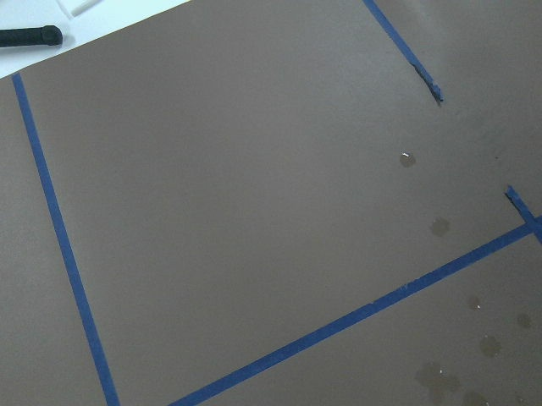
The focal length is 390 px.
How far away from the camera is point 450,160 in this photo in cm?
38.6

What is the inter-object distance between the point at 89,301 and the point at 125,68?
25.7cm

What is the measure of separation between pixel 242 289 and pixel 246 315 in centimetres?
2.3

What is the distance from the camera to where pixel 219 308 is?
35.3 centimetres

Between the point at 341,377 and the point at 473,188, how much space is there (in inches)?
8.44

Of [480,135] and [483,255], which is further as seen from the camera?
[480,135]

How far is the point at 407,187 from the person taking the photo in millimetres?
379

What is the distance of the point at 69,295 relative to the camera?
36.4 cm

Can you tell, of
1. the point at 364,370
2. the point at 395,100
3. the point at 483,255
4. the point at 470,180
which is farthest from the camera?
the point at 395,100

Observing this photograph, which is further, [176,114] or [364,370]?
[176,114]

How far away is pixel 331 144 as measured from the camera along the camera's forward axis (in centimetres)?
39.9

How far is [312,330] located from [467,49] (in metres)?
0.340

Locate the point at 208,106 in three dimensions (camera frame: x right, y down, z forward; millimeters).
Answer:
(-67, -106, 422)

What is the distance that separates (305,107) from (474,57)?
0.191 metres

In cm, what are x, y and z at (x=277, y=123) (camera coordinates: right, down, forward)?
(0.6, -8.5, 41.0)

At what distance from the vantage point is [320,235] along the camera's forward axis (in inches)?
14.53

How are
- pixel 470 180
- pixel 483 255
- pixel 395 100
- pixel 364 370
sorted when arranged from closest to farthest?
pixel 364 370 < pixel 483 255 < pixel 470 180 < pixel 395 100

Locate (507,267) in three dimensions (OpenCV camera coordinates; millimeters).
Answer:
(210, 56, 350)

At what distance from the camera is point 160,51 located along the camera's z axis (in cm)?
44.8

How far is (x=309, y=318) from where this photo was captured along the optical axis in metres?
0.346

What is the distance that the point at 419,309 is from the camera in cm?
34.3

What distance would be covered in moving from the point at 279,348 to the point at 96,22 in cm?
54.6
